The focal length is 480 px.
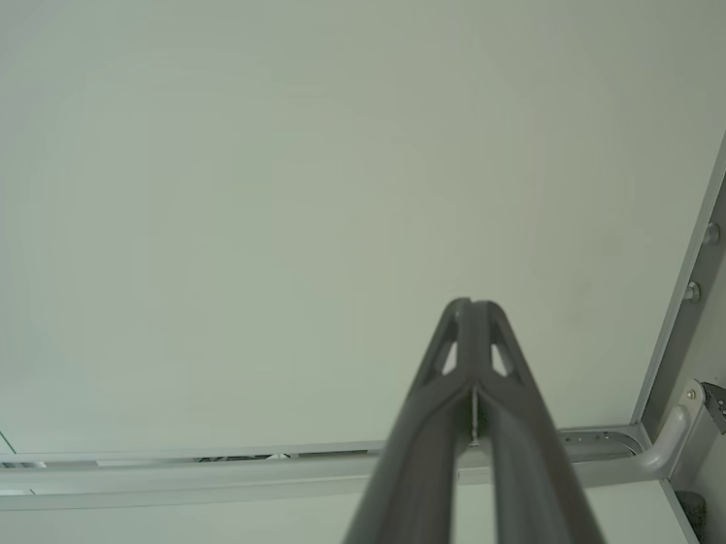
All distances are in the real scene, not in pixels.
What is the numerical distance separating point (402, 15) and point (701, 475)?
87.0 centimetres

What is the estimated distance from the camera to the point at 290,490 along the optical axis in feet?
2.661

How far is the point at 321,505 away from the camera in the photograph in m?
0.777

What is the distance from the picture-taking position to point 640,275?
0.675 metres

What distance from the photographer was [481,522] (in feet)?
2.346

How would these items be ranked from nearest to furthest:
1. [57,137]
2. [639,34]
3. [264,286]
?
[639,34]
[57,137]
[264,286]

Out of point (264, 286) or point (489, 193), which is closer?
point (489, 193)

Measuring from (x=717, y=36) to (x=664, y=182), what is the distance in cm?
19.0

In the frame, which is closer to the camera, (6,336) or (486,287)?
(486,287)

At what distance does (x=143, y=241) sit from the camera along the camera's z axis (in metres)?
0.697

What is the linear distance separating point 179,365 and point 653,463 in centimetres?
78.5

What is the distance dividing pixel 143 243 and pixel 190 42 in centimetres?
27.4

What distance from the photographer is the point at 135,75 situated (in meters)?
0.587

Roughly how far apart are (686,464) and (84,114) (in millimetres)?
1061

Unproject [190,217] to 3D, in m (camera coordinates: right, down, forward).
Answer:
(-0.221, -0.071, 0.675)

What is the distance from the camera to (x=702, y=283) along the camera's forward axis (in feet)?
2.358

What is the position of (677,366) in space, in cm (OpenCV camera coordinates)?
(58.5, 17.9, 79.4)

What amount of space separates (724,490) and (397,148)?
742mm

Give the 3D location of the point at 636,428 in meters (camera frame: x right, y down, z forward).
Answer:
(0.528, 0.308, 0.841)

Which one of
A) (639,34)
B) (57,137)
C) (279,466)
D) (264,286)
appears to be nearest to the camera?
(639,34)

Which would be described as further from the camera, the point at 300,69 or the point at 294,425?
the point at 294,425

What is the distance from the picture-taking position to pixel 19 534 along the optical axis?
0.796 m

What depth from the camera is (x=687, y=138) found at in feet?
1.838
